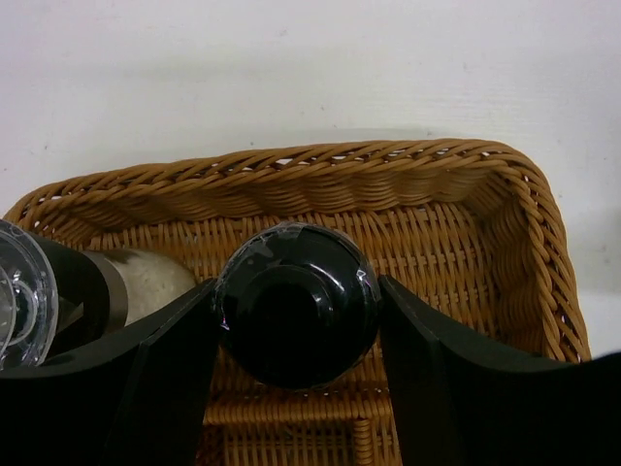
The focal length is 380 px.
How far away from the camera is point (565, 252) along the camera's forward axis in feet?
0.59

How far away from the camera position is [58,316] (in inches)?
4.58

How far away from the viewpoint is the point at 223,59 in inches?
11.23

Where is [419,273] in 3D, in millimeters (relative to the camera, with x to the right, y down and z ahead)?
(66, 23, 233)

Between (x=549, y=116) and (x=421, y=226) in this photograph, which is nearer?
(x=421, y=226)

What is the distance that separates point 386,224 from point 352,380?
9.7 centimetres

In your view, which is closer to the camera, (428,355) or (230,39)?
(428,355)

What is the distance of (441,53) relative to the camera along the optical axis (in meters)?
0.27

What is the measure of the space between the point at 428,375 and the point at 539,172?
0.492 ft

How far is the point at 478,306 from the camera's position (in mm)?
226

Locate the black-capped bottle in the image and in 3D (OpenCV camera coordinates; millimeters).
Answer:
(296, 291), at (-5, 16, 112)

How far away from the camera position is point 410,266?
23.4 centimetres

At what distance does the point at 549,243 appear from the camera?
182 mm

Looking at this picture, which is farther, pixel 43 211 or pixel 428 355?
pixel 43 211

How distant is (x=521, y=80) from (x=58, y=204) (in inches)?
12.02

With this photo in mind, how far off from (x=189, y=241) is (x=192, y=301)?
13.9cm

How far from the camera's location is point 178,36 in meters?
0.29

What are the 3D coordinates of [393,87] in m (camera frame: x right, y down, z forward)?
(0.058, -0.106, 0.271)
